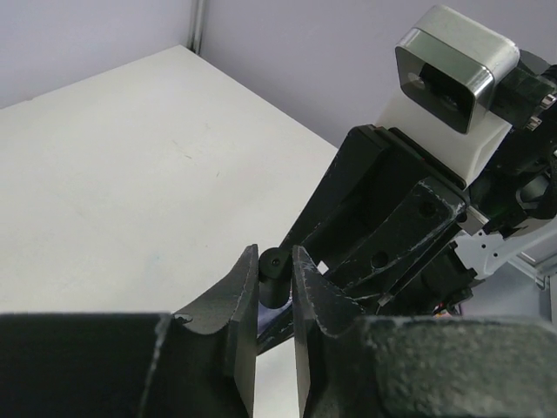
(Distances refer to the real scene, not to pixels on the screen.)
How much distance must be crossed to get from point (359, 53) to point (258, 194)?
374 mm

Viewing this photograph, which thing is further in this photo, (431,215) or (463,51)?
(431,215)

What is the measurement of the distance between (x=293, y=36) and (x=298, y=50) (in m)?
0.03

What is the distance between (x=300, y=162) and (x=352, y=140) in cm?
58.1

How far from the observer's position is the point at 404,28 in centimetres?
65.2

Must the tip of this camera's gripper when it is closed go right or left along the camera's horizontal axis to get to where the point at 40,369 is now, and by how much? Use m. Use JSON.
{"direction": "left", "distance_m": 0.021}

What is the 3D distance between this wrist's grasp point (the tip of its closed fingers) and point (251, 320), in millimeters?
57

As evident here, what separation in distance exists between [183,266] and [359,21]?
58.5 centimetres

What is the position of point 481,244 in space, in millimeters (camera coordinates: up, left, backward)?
(-42, -286, -480)

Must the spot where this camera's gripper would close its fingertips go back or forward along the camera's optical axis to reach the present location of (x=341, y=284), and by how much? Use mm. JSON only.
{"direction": "forward", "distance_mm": 21}

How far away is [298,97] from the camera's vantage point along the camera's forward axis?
0.85 meters

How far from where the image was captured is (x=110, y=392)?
0.099ft

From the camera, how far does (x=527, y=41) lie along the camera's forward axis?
0.58 meters

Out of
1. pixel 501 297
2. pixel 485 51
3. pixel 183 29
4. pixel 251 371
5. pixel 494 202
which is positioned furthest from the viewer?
pixel 183 29

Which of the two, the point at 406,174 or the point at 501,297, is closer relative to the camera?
the point at 406,174

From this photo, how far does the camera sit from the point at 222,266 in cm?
54.6

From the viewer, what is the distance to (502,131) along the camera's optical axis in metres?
0.15

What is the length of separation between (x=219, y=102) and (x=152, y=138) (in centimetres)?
19.9

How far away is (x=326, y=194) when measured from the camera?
0.602 feet

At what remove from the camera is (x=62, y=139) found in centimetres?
59.3

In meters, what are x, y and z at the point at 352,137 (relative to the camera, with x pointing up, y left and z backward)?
(0.039, -0.037, -0.173)

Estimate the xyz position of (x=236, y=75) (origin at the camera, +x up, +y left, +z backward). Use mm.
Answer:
(371, 117, -908)

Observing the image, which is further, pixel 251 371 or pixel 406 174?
pixel 406 174

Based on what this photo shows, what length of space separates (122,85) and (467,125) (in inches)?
29.35

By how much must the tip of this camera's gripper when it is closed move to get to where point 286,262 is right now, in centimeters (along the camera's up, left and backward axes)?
(-0.3, -0.4, 0.9)

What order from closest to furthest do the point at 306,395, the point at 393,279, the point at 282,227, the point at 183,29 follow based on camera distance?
the point at 306,395
the point at 393,279
the point at 282,227
the point at 183,29

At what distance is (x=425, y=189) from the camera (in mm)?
152
